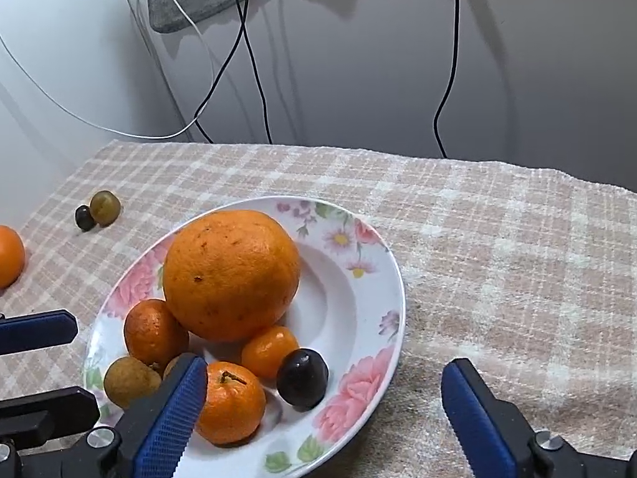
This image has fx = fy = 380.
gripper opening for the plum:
24 mm
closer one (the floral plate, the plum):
the plum
